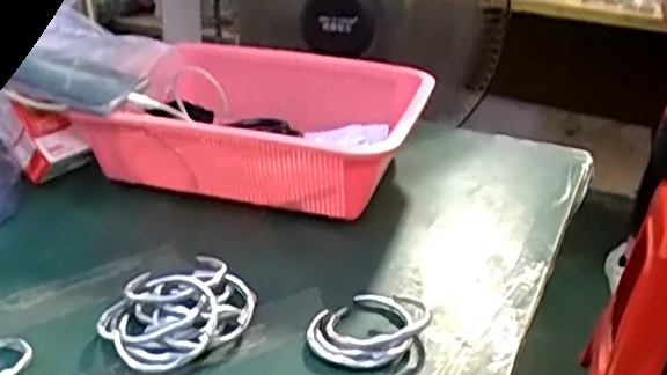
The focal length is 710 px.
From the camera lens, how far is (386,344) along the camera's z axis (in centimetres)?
43.4

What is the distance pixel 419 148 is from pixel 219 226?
0.232m

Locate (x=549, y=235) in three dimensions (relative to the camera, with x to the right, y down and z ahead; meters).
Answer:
(0.183, 0.041, 0.602)

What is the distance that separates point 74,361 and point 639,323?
1024 millimetres

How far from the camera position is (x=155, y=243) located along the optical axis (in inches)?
21.91

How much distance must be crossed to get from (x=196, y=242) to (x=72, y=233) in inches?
4.06

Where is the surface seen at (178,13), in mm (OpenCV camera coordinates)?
(-160, -180, 735)

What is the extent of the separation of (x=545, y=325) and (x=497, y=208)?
3.318 feet

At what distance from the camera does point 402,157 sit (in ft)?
2.257

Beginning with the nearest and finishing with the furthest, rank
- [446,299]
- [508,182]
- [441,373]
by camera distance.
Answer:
1. [441,373]
2. [446,299]
3. [508,182]

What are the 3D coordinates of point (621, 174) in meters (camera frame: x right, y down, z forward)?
(0.940, -0.043, 2.326)

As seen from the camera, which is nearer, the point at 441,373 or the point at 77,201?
the point at 441,373

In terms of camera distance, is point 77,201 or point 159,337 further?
point 77,201

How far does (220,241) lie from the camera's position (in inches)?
22.08

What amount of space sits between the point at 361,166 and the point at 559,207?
0.221 metres

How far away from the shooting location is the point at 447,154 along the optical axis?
724mm

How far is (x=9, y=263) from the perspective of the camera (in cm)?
53.1

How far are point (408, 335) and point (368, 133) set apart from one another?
0.276m

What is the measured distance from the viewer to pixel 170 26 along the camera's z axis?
750 mm

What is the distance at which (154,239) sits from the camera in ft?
1.848

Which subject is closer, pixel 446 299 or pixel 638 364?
pixel 446 299

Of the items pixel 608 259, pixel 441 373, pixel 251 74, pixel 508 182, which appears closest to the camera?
pixel 441 373

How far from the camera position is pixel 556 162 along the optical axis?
0.707 m
